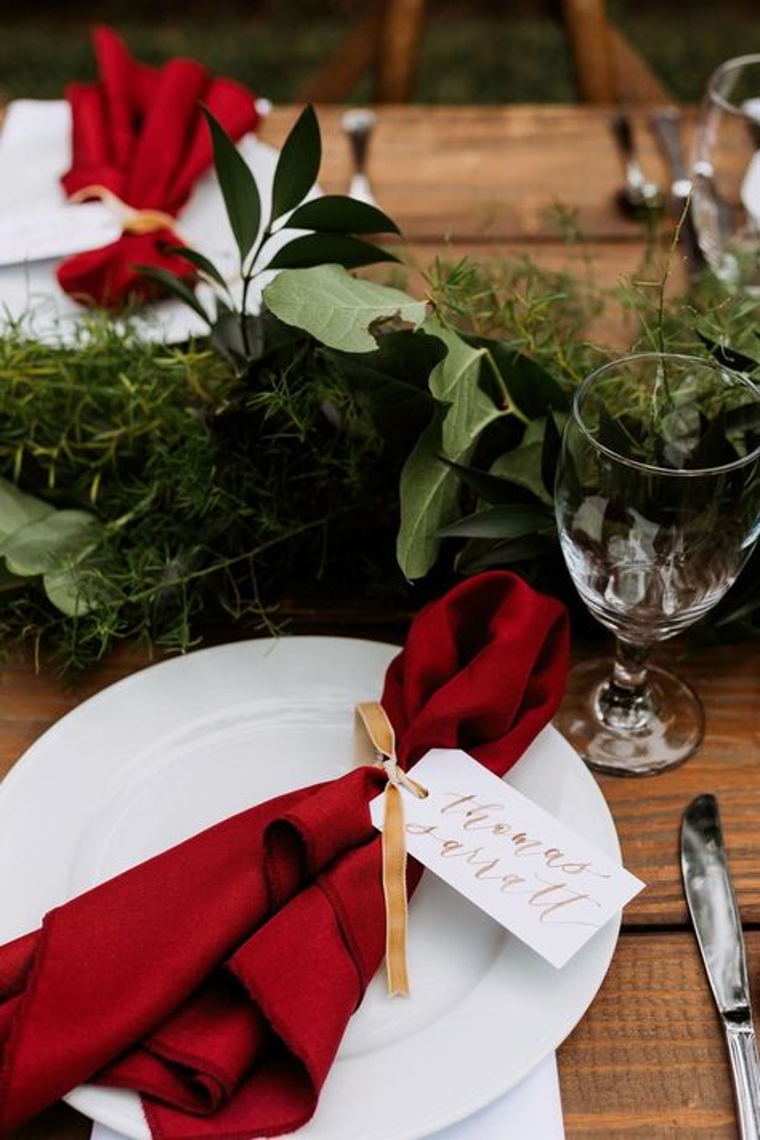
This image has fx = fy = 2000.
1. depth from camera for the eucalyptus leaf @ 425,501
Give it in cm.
Looks like 94 cm.
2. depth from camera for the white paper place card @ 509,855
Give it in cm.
Looks like 87 cm.
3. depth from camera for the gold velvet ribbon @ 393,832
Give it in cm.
Looks like 87 cm.
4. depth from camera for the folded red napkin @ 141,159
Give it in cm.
Looks like 128 cm.
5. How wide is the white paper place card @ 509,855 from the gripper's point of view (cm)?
Just about 5 cm.
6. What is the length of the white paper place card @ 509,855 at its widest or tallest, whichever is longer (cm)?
My estimate is 11 cm.
